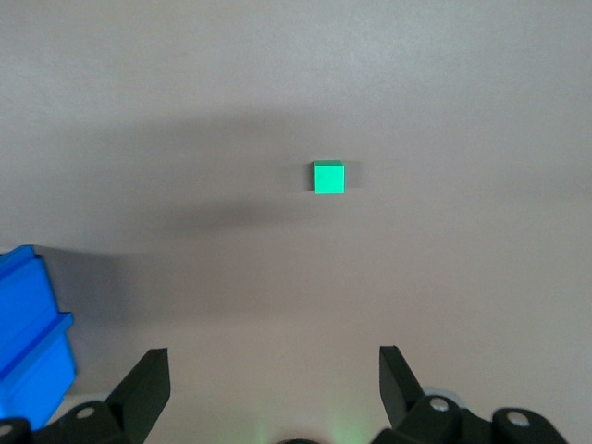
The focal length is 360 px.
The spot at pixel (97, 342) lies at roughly 56.7 centimeters from the camera.
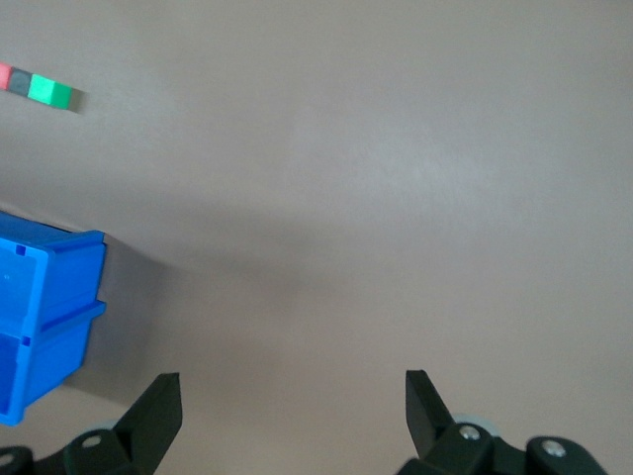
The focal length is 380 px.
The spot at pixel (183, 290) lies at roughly 61.7 centimeters from the camera.
